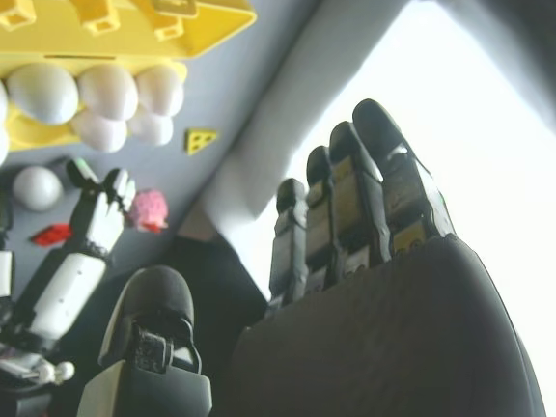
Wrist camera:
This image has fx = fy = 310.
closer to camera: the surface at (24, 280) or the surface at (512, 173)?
the surface at (512, 173)
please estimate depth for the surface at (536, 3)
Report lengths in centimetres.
22.9 centimeters
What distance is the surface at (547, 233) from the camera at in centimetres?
27.1 centimeters
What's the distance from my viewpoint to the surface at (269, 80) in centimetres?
42.1 centimeters
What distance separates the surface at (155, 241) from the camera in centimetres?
71.8 centimeters
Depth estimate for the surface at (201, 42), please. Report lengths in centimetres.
25.0 centimeters
